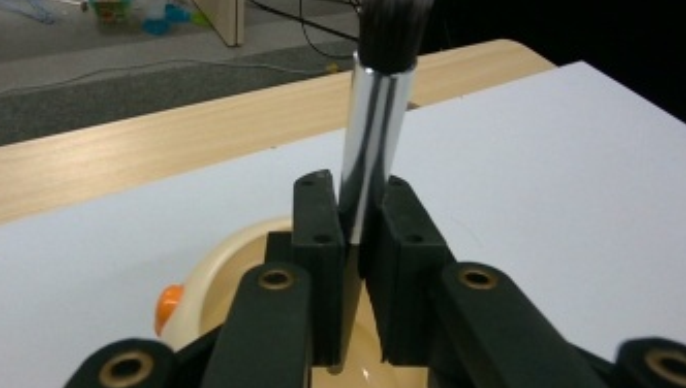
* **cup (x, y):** <220, 271>
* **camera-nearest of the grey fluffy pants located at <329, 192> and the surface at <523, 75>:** can't see any grey fluffy pants
